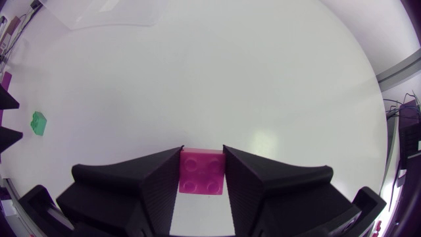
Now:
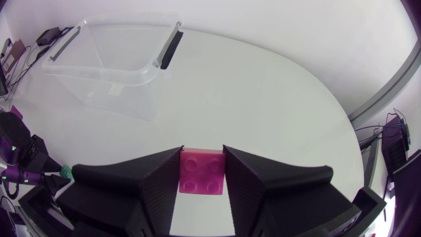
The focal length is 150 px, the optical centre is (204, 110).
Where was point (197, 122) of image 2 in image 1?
[216, 25]
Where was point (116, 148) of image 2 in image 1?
[97, 65]
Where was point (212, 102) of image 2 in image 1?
[235, 8]
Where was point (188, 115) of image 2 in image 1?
[203, 17]
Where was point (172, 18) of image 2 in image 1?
out of view
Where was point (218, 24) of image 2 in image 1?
out of view
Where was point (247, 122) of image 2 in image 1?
[282, 36]
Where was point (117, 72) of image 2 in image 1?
out of view
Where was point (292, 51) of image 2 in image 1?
out of view
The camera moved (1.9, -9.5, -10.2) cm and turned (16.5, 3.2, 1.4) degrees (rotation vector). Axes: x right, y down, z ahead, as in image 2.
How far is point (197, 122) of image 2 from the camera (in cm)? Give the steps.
Match in image 1: (216, 25)
Lens distortion: too large to triangulate
Depth ≈ 33.7 cm
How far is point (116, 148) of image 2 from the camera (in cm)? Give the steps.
Match in image 1: (97, 65)
Lens distortion: too large to triangulate
Depth ≈ 28.0 cm
